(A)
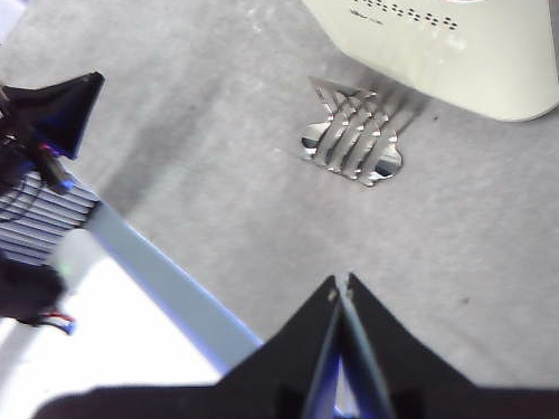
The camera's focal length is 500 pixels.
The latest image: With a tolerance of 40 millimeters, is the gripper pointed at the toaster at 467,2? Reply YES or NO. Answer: NO.
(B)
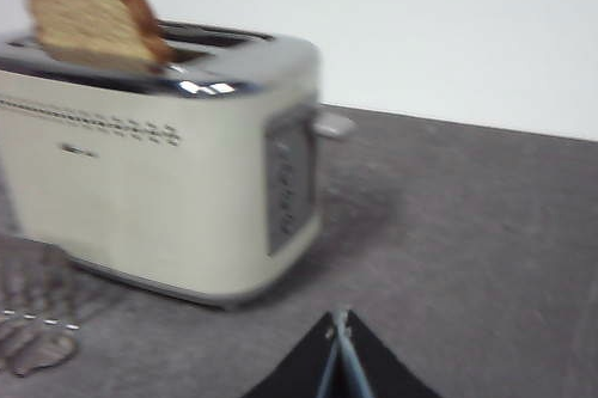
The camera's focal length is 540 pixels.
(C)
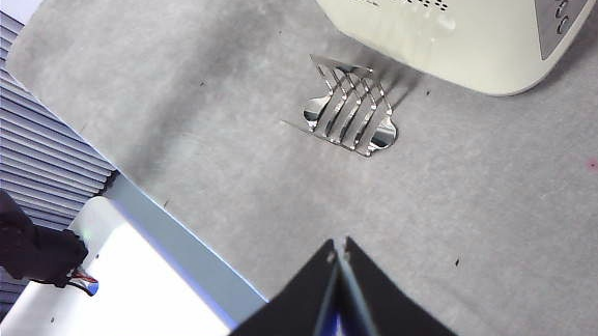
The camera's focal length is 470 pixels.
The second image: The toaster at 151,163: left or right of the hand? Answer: Left.
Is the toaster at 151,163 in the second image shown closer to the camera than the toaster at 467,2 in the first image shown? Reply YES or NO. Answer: NO.
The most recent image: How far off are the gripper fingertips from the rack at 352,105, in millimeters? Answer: 377 millimeters.
